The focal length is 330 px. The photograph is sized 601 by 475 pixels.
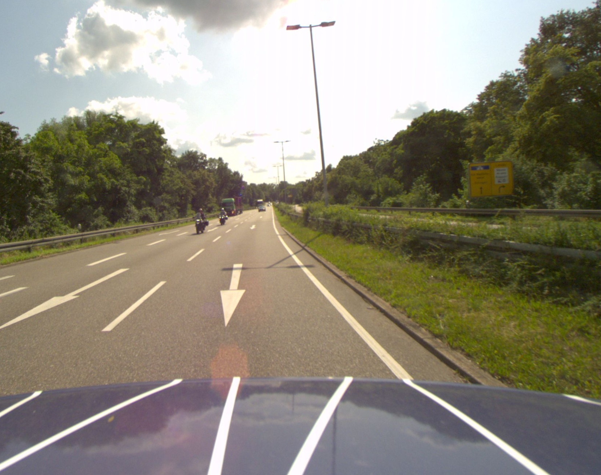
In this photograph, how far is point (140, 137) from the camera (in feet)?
120

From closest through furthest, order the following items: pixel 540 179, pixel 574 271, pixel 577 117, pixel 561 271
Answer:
pixel 574 271 < pixel 561 271 < pixel 540 179 < pixel 577 117

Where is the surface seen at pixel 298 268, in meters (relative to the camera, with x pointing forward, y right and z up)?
(9.17, -0.16, -0.81)

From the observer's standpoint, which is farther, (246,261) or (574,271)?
(246,261)

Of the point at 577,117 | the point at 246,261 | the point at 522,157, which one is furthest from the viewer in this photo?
the point at 522,157

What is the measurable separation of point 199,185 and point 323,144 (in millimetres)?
49841

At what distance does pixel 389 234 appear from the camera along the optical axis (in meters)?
9.49

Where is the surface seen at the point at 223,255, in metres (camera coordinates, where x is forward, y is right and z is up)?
(11.70, -2.87, -0.66)

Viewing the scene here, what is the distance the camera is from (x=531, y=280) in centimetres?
521

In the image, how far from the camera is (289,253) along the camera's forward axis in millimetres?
11839

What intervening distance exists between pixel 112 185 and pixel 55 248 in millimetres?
17728

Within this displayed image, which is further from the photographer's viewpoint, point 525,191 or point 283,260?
point 525,191

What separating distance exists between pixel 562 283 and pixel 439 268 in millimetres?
2326

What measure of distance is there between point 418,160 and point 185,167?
4611 cm

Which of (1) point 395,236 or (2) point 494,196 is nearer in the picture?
(1) point 395,236

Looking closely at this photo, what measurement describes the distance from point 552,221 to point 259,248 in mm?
14922

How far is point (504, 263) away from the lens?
571 centimetres

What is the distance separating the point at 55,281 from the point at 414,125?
68453mm

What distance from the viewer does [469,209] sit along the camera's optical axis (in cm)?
2416

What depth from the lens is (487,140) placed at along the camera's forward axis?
145 feet

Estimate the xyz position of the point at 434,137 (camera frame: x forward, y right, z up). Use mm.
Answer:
(63086, 22613, 17827)

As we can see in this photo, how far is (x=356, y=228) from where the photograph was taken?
11.8 m

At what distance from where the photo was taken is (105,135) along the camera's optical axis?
112ft
